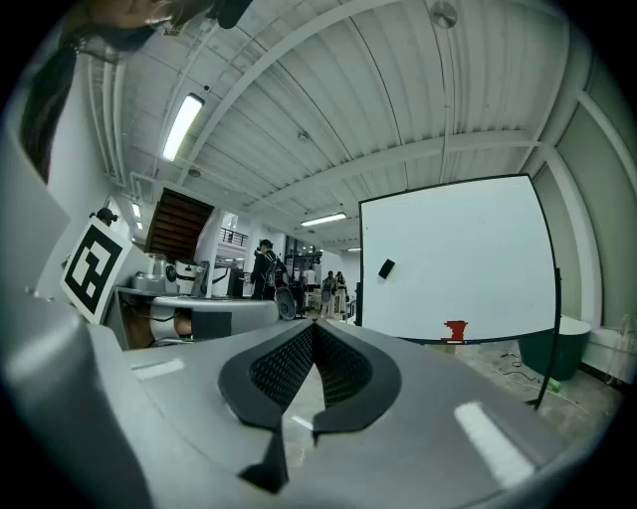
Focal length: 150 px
* **camera-nearest of the surface at (393, 320) and the surface at (423, 139):** The surface at (393, 320).
* **spatial distance the surface at (356, 226) to the surface at (448, 212):** 112 inches.
* **the surface at (454, 268)/the surface at (356, 226) closer to camera:** The surface at (454, 268).
